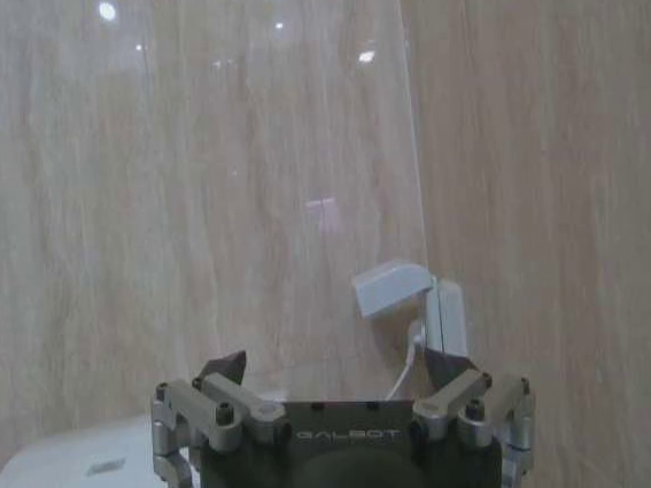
Q1. Ranking the surface at (134, 116) and the surface at (537, 85) by distance from the camera, which comes out farther?
A1. Farther: the surface at (134, 116)

Q2. Which one is deeper in the image, the surface at (365, 347) or the surface at (591, 452)?
A2. My answer is the surface at (365, 347).

Q3. Tell me how far into the scene the surface at (438, 233) sits, measured from the camera.
A3. Looks like 64.4 cm.

Q4. What's the depth of the surface at (116, 374) in this frame?
A4. 68.7 cm or so.

